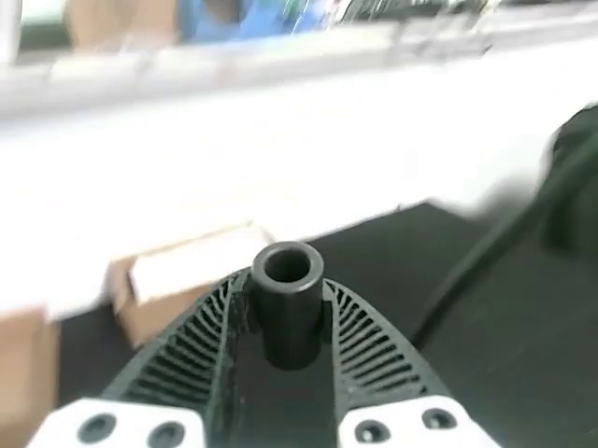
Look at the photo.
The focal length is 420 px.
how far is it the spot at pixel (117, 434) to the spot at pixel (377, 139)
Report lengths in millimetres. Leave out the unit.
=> 557
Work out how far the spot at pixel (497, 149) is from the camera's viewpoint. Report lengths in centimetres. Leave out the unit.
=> 71.4
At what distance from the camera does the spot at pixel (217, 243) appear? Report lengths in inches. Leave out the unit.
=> 20.5
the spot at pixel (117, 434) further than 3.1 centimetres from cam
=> yes
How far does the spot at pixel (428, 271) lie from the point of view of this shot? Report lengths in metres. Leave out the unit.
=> 0.510
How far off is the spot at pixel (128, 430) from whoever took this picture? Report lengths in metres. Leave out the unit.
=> 0.071
